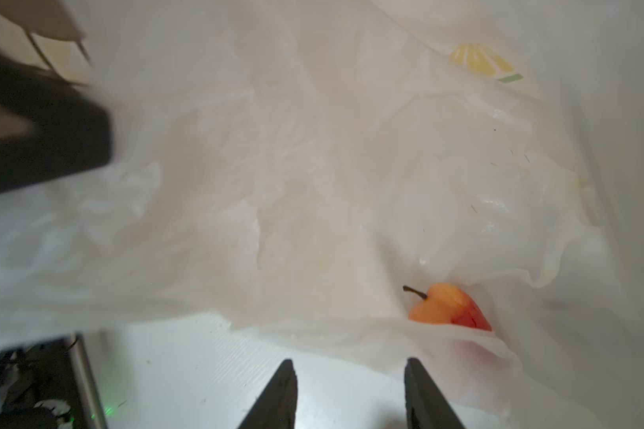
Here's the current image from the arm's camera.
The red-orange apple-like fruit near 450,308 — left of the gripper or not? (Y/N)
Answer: N
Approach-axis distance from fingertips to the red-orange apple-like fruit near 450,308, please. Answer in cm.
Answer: 9.4 centimeters
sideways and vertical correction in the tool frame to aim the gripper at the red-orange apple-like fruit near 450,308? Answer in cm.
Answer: right: 8.0 centimeters; down: 6.1 centimeters
